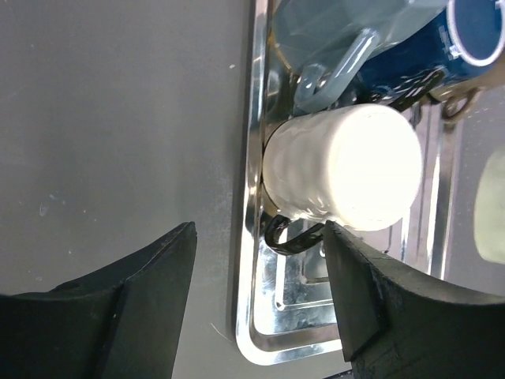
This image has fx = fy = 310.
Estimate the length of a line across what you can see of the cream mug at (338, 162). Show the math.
True size ≈ 11.5 cm
Endpoints: (265, 151), (421, 176)
Apparent size = sqrt((421 - 265)^2 + (176 - 151)^2) = 158 px
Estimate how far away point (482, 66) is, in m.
0.231
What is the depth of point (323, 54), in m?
0.225
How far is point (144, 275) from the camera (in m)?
0.087
